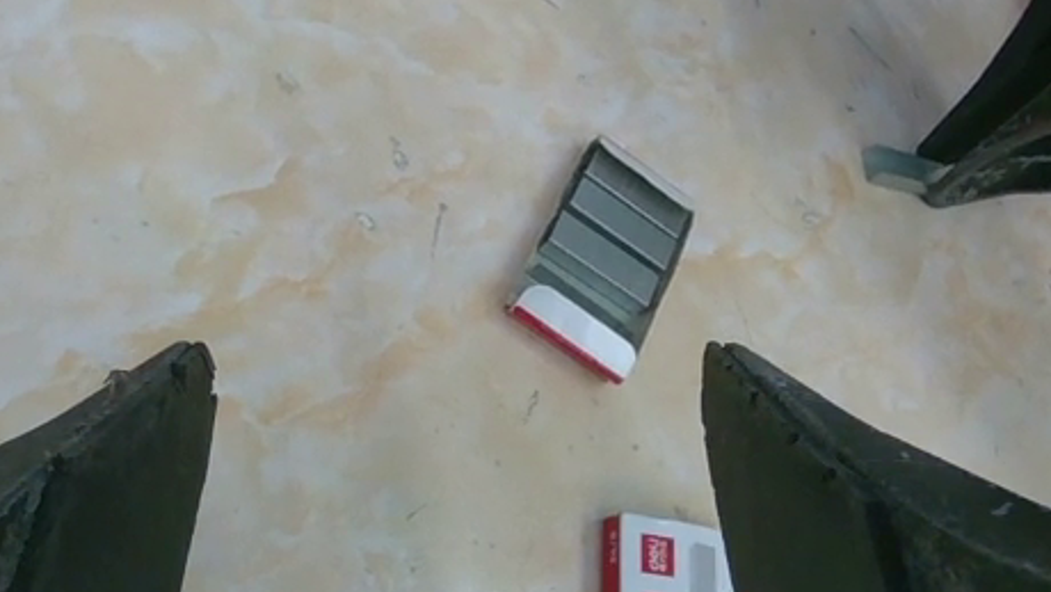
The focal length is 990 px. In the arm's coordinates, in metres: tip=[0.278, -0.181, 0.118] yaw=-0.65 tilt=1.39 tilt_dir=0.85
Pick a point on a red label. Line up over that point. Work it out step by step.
Red label: pixel (656, 545)
Spot straight below the gripper: (292, 524)
Error right in the picture ≈ 0.095 m
Error up in the picture ≈ 0.001 m
Picture right, in the arm's axes = (cos(yaw), sin(yaw)) = (cos(-0.65), sin(-0.65)) = (0.796, -0.605)
Picture up, in the arm's axes = (-sin(yaw), cos(yaw)) = (0.605, 0.796)
Move = error right × picture right + error up × picture up = 0.095 × (0.796, -0.605) + 0.001 × (0.605, 0.796) = (0.076, -0.057) m
Goal = tip + move = (0.278, -0.181) + (0.076, -0.057) = (0.354, -0.238) m
Length of the move = √(0.076² + (-0.057)²) = 0.095 m
Lined up before the move (within 0.02 m)? 0.095 ≥ 0.02, so no
